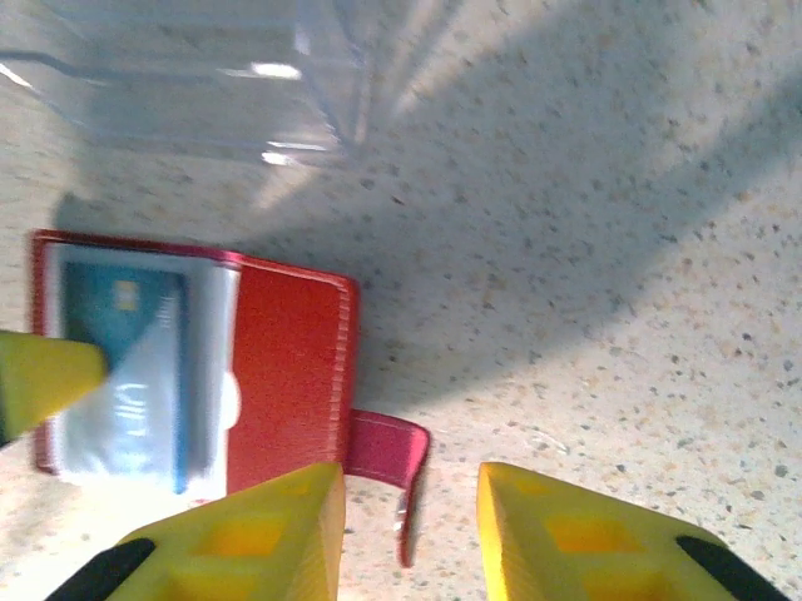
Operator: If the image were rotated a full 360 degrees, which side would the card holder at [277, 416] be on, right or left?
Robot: left
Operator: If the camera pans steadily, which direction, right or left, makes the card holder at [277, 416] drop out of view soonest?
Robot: right
